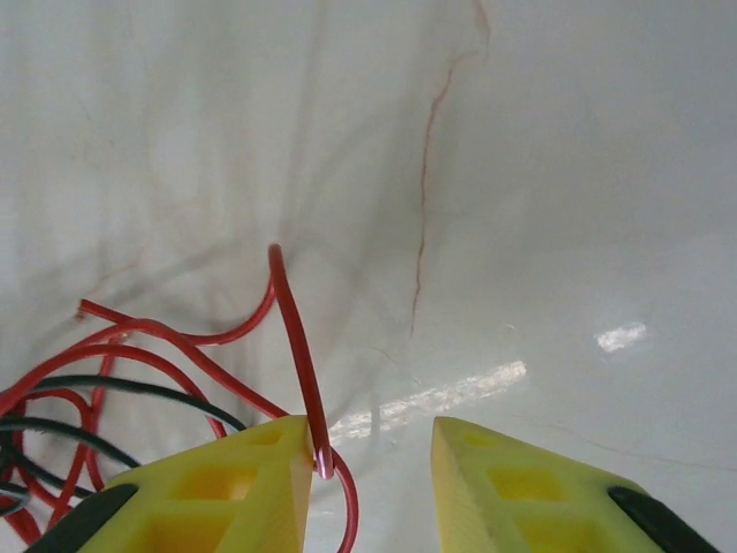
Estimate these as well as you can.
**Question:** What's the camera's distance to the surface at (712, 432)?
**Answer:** The surface at (712, 432) sits about 4.8 inches away.

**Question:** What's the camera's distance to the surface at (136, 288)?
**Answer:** The surface at (136, 288) sits about 5.5 inches away.

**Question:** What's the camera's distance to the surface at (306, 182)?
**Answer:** The surface at (306, 182) sits about 4.8 inches away.

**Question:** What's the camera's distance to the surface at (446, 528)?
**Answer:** The surface at (446, 528) sits about 3.1 inches away.

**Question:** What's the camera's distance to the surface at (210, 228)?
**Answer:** The surface at (210, 228) sits about 5.1 inches away.

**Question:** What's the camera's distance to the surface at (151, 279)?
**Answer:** The surface at (151, 279) sits about 5.4 inches away.

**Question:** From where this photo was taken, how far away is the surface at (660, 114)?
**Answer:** That's 4.1 inches.

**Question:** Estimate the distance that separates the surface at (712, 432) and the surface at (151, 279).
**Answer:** I get 6.5 inches.

